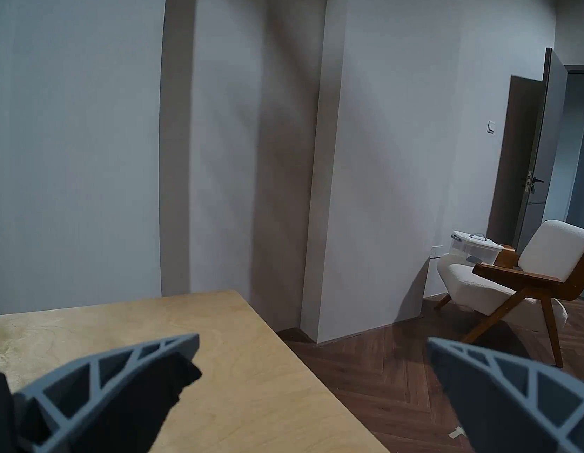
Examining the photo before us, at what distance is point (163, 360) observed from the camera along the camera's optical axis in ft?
0.304

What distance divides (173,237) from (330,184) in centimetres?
77.2

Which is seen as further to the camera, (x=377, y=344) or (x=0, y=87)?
(x=377, y=344)

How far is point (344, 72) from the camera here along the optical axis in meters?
1.562

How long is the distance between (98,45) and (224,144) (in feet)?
2.085

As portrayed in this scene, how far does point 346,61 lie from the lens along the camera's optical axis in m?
1.551

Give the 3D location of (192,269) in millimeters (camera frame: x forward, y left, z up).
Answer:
(1608, 470, -201)

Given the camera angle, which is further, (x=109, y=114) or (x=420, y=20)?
(x=420, y=20)

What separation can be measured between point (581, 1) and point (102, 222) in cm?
418.8

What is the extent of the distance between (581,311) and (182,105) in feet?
10.650

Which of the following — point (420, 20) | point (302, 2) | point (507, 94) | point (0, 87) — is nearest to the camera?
point (0, 87)

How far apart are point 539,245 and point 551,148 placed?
4.392ft

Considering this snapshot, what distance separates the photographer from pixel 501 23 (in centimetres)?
236.5

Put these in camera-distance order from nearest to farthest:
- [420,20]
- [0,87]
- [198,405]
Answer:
1. [198,405]
2. [0,87]
3. [420,20]

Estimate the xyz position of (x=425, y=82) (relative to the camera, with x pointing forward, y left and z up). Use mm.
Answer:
(1824, -736, 806)

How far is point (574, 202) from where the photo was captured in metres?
4.114

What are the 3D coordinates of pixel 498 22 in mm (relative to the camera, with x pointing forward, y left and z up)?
(2347, -1573, 1591)

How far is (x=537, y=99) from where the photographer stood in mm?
2805

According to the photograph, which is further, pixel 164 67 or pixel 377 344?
pixel 377 344

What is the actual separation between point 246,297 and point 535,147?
253.9 centimetres

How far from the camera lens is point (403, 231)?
1.989 m

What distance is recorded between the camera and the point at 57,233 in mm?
1137

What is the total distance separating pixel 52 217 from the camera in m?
1.118
